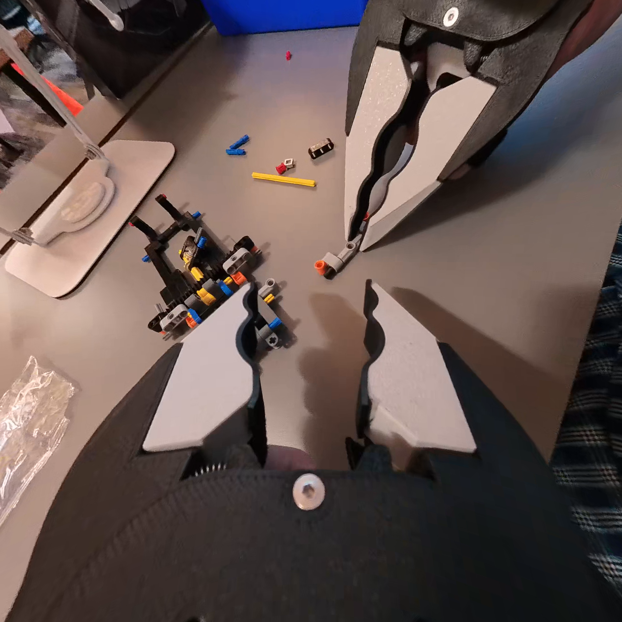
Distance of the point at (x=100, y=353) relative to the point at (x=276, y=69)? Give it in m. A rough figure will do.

0.38 m

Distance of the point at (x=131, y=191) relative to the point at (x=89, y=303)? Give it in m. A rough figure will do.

0.15 m

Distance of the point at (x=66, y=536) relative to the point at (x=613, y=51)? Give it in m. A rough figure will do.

0.39 m

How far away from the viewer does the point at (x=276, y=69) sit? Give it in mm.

331 mm

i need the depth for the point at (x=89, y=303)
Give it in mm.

257 mm

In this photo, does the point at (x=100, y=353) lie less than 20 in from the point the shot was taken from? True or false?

True

